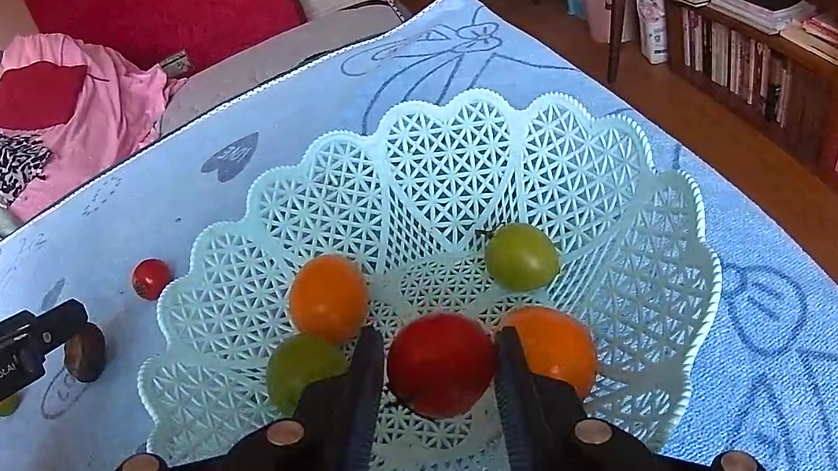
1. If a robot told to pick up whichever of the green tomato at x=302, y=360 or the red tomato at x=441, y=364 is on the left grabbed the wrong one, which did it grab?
The red tomato
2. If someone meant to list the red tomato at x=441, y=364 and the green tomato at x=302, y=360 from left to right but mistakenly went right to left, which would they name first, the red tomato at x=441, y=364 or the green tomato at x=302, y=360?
The red tomato
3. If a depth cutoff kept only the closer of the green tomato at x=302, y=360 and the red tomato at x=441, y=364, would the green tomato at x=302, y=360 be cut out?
Yes
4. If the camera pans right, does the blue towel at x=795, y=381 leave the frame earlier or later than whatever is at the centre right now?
Later
